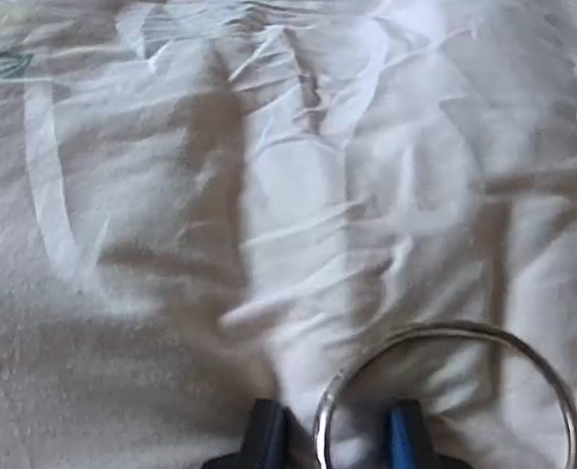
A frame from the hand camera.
Q1. Give the depth of point <83, 35> relative to the camera. No need to be exact.
A1. 0.17 m

Q2. From the camera's point of view, is point <328, 439> or point <291, 90> farther away?
A2. Point <291, 90>

Q3. Is the camera closer to point <419, 138> than to point <465, 311>?
A3. No

Q4. Where along the depth axis is point <504, 77>, counting from the camera? No need to be exact.
A4. 0.15 m

Q5. How far off is point <504, 77> from point <159, 49>? No need to be exact.
A5. 0.11 m

Q6. how far away is point <159, 49> from the camera in this shot
No need to be exact.
A6. 0.17 m

Q7. What's the 3D distance point <419, 138> to point <291, 90>? No need to be exact.
A7. 0.04 m

